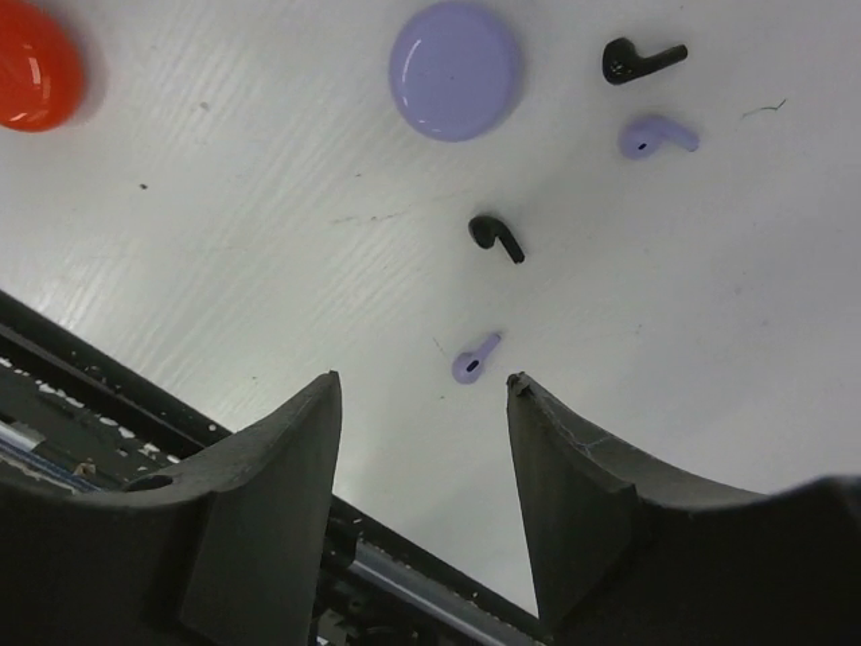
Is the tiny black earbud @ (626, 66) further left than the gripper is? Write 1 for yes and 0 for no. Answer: 0
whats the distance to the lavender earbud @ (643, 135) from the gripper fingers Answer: about 14.4 cm
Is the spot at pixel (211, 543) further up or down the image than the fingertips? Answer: down
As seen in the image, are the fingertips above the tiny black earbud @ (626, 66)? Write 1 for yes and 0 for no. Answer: 0
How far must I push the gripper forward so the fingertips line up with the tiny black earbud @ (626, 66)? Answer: about 12.0 cm
